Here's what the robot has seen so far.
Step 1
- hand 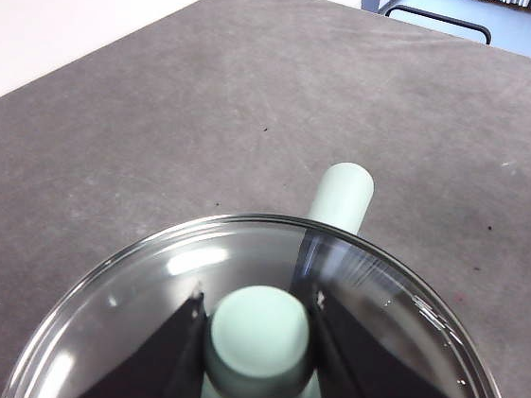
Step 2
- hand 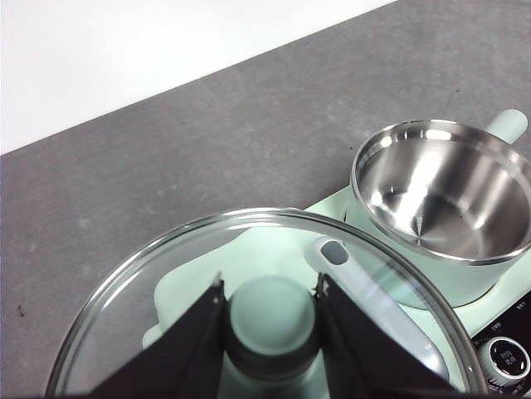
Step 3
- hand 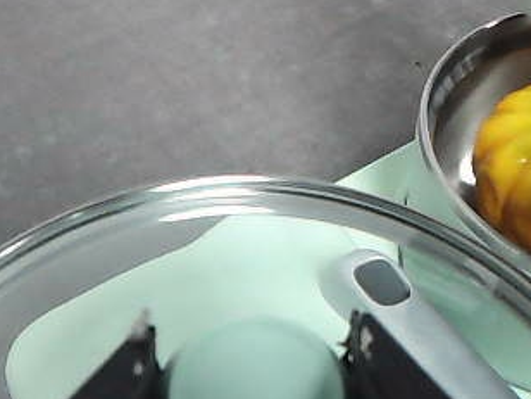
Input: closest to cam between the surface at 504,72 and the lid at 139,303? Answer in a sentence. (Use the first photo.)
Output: Of the surface at 504,72 and the lid at 139,303, the lower depth value goes to the lid at 139,303.
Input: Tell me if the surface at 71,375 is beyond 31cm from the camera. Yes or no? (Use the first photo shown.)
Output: no
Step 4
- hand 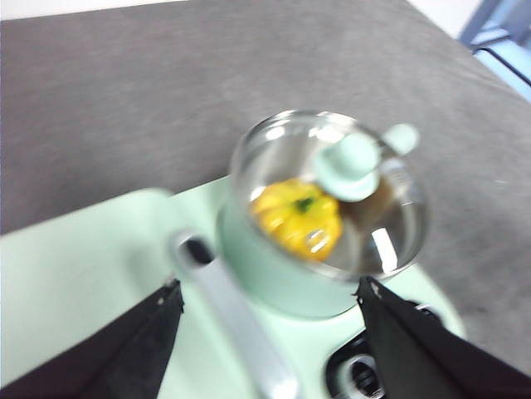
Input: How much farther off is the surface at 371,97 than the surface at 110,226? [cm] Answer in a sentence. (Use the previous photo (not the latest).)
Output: The depth of the surface at 371,97 exceeds that of the surface at 110,226 by 34.5cm.
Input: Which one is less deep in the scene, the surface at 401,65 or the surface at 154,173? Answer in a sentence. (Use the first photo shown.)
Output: Looking at the surface at 401,65 and the surface at 154,173, the camera sits closer to the surface at 154,173.
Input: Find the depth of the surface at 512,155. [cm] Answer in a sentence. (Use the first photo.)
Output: The surface at 512,155 lies at roughly 46.9cm from the camera.
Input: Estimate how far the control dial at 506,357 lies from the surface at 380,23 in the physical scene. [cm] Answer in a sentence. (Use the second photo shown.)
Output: Going straight from the surface at 380,23 to the control dial at 506,357 covers 66.6cm.
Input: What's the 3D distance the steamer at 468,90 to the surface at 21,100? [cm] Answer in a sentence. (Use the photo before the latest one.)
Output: As the crow flies, the steamer at 468,90 to the surface at 21,100 is 31.6cm.
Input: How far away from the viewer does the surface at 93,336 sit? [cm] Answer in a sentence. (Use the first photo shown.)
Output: The z-distance from the camera to the surface at 93,336 is 16.1cm.
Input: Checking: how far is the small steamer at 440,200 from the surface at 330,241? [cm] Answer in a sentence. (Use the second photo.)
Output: The actual distance between the small steamer at 440,200 and the surface at 330,241 is close to 24.8cm.
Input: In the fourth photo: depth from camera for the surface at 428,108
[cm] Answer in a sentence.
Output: Looking through the camera, the surface at 428,108 is about 64.6cm away.
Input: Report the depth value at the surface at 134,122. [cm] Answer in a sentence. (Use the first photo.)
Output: The surface at 134,122 lies at roughly 48.2cm from the camera.
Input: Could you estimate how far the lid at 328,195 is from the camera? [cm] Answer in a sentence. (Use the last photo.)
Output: In camera coordinates, the lid at 328,195 has a depth of 28.7cm.
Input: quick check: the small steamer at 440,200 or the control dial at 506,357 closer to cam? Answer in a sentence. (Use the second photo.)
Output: Looking at the small steamer at 440,200 and the control dial at 506,357, the camera sits closer to the control dial.
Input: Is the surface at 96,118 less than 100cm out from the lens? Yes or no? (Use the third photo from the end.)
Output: yes
